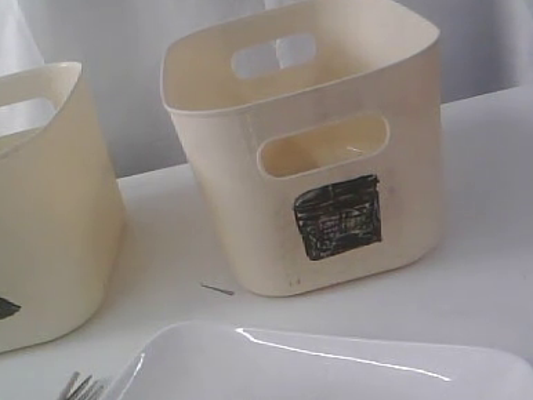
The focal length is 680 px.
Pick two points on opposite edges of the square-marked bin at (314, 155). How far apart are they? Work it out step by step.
Physical size ≈ 13.6 cm
Edges: (196, 175), (439, 109)
Size in pixels = √((439 − 196)² + (175 − 109)²) = 252 px
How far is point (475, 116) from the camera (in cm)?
59.5
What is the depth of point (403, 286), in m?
0.402
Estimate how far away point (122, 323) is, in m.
0.445
